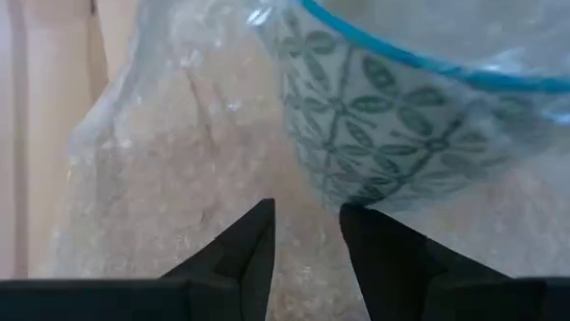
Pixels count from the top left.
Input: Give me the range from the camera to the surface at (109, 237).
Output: ~15.0cm.
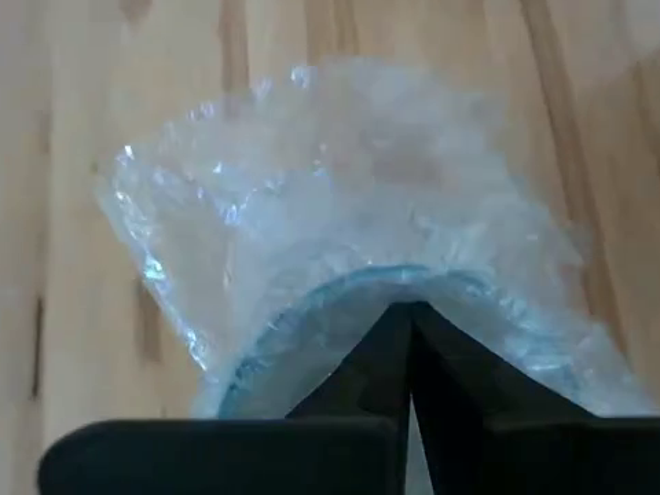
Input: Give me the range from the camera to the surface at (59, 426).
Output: ~18.3cm.
